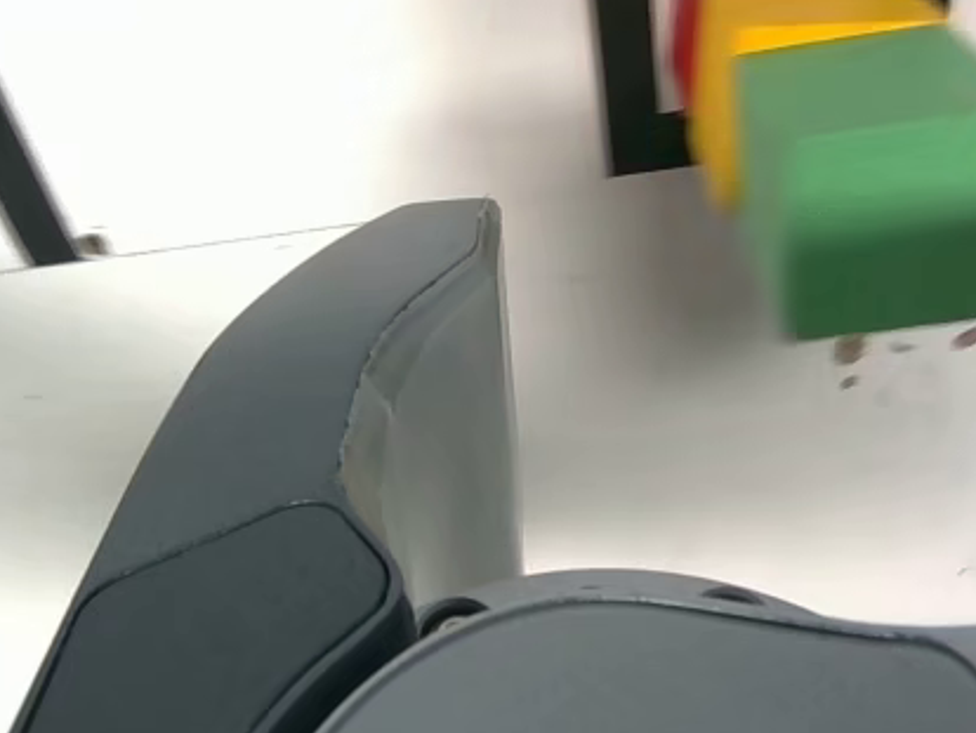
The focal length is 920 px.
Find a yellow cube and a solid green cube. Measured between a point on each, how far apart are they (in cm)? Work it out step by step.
Yellow cube: at (748, 10), depth: about 18.5 cm
Solid green cube: at (889, 140), depth: about 14.2 cm
Offset in the image plane: about 3.5 cm
Depth offset = 18.5 - 14.2 = 4.3 cm
Total distance = sqrt(offset in the image plane^2 + depth offset^2) = sqrt(3.5^2 + 4.3^2) = 5.5 cm
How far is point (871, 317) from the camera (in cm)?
15.9
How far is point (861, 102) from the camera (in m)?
0.149
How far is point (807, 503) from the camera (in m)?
0.351
